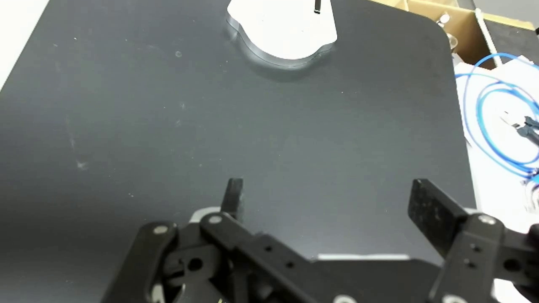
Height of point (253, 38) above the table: 0.020 metres
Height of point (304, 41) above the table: 0.024 metres
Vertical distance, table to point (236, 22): 0.016 metres
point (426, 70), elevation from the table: 0.000 metres
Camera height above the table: 0.395 metres
